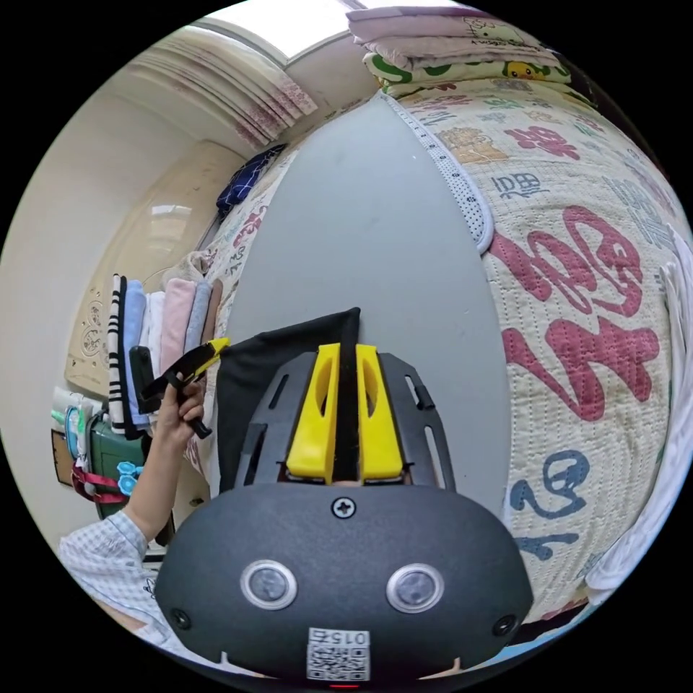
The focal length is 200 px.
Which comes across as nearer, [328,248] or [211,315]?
[328,248]

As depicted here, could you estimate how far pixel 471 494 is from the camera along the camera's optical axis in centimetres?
11.7

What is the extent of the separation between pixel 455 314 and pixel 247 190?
4.660ft

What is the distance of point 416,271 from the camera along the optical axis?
0.195 m

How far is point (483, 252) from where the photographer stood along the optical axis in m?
0.171

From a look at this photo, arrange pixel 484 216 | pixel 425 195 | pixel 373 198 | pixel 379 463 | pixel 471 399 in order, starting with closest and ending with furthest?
1. pixel 379 463
2. pixel 471 399
3. pixel 484 216
4. pixel 425 195
5. pixel 373 198

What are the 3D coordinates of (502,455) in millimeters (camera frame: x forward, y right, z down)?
(115, 117, 79)

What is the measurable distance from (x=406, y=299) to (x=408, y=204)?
15.1cm

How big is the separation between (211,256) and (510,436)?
3.854 feet

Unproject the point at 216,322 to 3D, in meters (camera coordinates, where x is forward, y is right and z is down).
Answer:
(0.540, -0.400, -0.087)

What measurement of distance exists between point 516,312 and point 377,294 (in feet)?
0.467

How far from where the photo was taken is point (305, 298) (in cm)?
27.8

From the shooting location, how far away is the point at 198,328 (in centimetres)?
49.0

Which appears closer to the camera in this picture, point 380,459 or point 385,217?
point 380,459

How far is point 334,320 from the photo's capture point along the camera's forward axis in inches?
8.29

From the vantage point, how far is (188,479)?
0.609 m

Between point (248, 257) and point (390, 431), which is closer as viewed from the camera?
point (390, 431)

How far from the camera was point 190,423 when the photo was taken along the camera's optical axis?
29.8 cm

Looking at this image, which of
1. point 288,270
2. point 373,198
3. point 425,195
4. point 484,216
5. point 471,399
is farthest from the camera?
point 288,270

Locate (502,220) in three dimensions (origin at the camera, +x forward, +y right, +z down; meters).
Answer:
(0.163, 0.178, -0.149)

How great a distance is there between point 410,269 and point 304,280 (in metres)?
0.162

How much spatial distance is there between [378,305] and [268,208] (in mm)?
615

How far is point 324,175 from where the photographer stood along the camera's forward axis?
394 millimetres
